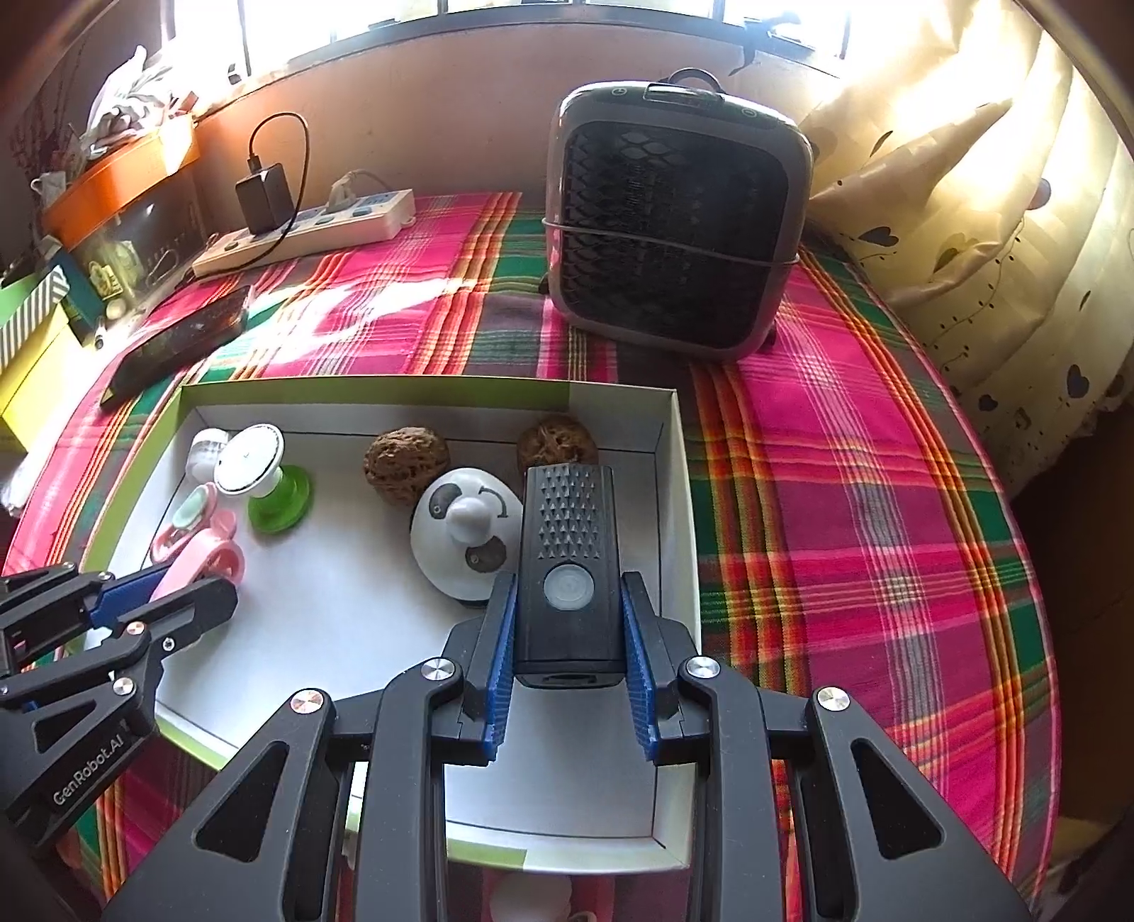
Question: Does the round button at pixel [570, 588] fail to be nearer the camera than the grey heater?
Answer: No

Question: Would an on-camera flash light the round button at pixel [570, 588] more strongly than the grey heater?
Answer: Yes

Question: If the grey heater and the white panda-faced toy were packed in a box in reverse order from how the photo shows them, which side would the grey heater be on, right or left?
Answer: Left

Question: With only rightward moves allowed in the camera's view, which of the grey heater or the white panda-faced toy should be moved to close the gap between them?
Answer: The white panda-faced toy

